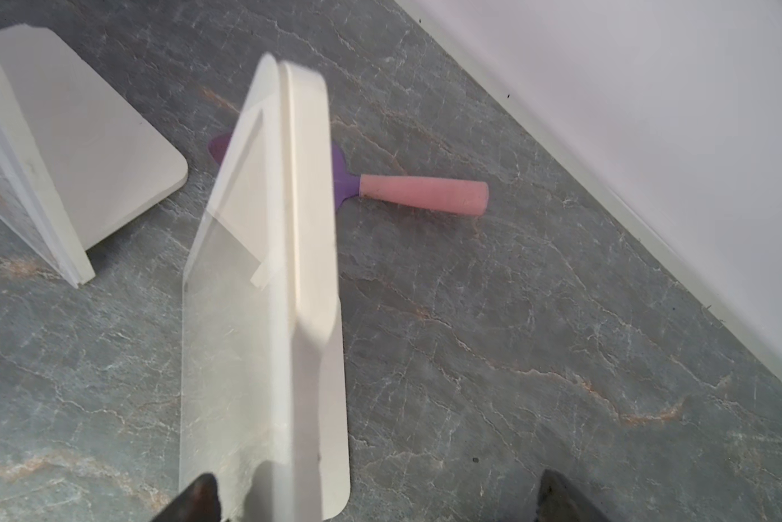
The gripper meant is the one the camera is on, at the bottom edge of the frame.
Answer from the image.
the pink handle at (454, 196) depth along approach from the fingertips:
22.9 cm.
Image-frame vertical shift to point the jaws at the pink handle:
Up.
the pink handle L-R distance from jaws:
Right: 5.8 cm.
